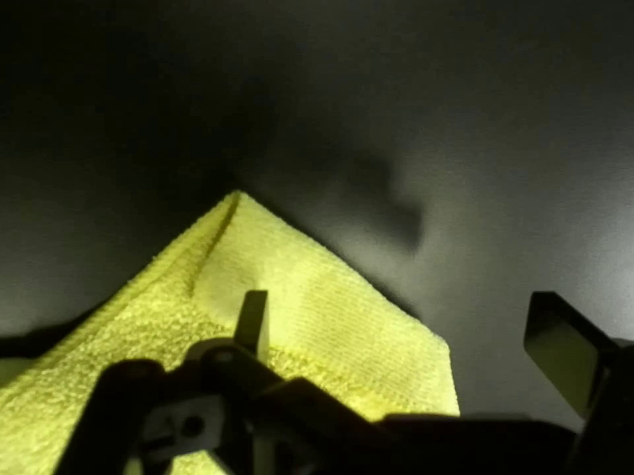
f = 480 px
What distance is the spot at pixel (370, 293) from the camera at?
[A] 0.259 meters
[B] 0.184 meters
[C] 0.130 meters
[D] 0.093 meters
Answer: B
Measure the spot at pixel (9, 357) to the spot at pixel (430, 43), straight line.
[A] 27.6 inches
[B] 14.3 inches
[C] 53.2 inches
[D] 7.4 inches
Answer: D
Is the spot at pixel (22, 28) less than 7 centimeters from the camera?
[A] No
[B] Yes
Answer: A
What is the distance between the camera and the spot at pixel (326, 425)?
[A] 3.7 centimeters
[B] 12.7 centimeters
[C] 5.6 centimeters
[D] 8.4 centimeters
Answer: D
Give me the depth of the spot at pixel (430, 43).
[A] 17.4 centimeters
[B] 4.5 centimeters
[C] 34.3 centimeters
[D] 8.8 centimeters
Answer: A
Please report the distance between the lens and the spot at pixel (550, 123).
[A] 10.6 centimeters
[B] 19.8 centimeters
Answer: B
